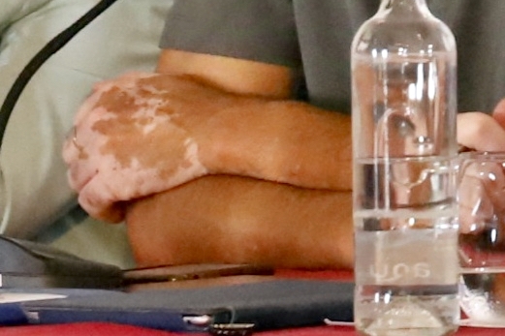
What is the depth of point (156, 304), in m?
3.60
